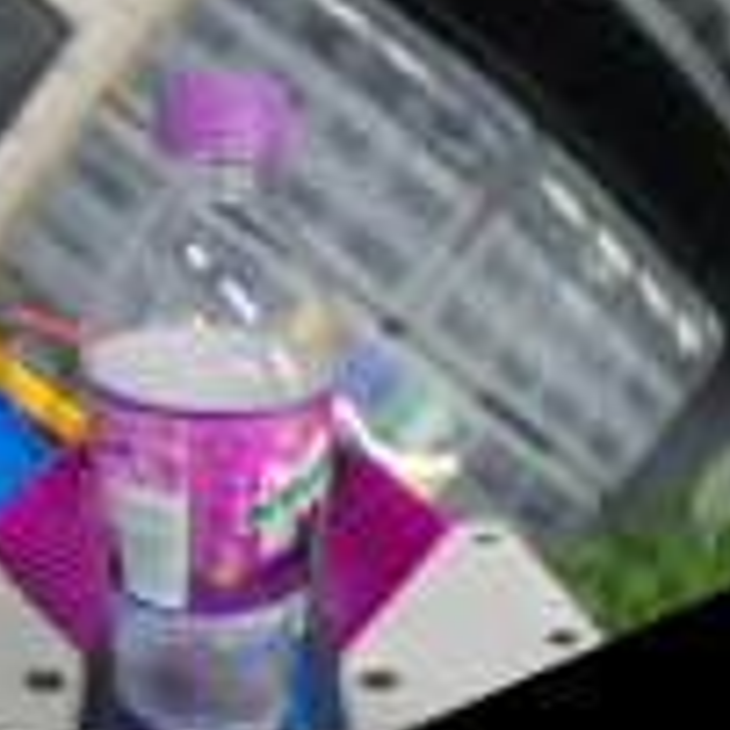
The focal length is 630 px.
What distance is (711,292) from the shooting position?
67.1cm

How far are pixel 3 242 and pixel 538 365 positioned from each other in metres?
0.430

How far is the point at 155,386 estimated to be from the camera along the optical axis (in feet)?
0.350

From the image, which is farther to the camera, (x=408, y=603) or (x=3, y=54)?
(x=3, y=54)

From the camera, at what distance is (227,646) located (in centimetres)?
13.3

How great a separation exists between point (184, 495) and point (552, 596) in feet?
0.224

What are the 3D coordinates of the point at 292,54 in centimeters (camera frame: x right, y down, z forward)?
(-4.5, -21.6, 40.4)

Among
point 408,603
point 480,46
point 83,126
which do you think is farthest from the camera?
point 480,46

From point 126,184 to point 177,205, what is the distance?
1.146 ft

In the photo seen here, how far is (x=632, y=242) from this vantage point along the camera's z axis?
477 mm

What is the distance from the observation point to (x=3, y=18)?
28.7cm

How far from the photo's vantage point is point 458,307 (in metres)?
0.474

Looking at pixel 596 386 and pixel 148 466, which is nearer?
pixel 148 466

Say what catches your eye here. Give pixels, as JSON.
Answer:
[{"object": "upright water bottle", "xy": [213, 430]}]

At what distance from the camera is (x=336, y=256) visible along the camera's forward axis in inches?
17.87

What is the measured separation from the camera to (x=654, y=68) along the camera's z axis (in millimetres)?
347

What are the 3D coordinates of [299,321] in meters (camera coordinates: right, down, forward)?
(-0.012, -0.008, 0.115)

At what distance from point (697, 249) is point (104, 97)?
0.600m
